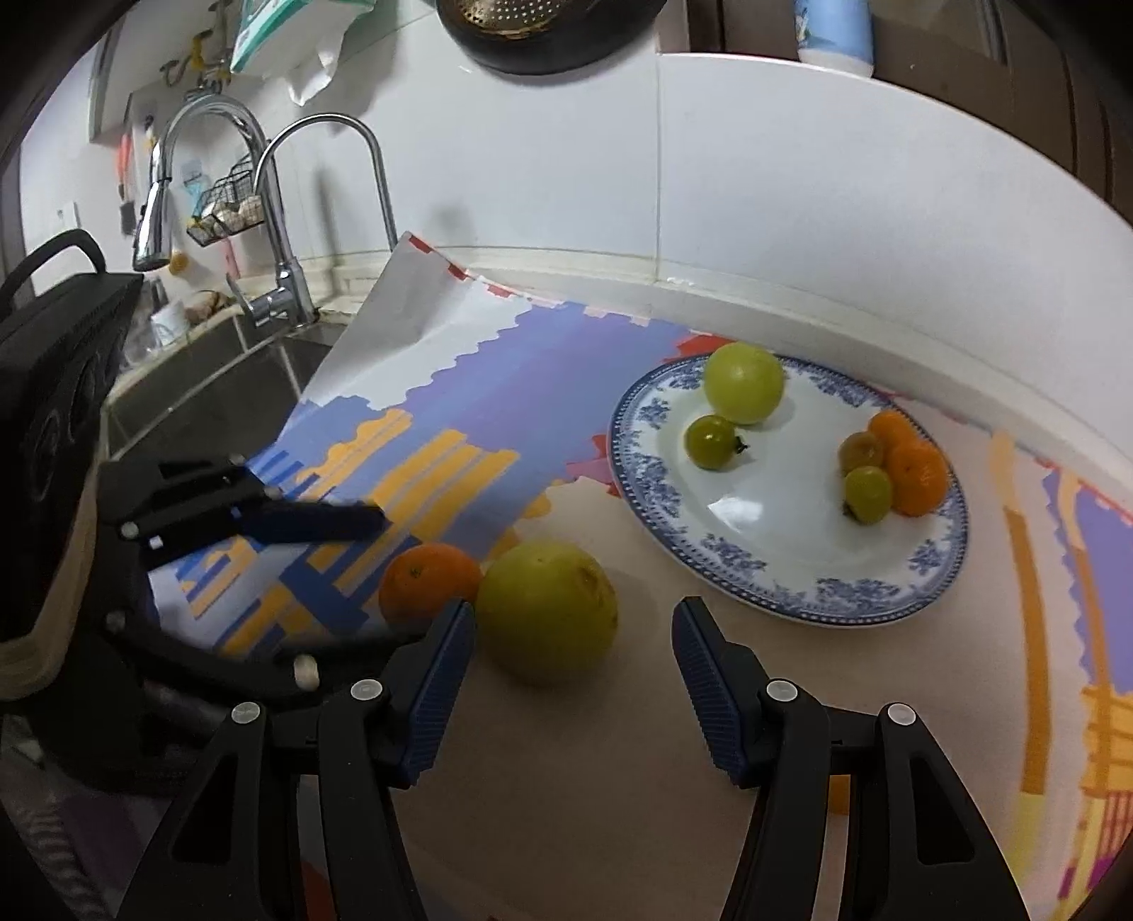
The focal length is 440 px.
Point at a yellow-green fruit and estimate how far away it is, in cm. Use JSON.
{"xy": [544, 602], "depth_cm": 12.7}
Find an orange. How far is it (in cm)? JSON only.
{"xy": [423, 577], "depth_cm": 14.4}
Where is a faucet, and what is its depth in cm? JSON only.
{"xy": [289, 299], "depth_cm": 47.3}
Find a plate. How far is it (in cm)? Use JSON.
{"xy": [761, 526], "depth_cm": 19.2}
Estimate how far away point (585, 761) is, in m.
0.126
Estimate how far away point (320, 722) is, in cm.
6.5
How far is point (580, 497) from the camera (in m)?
0.216
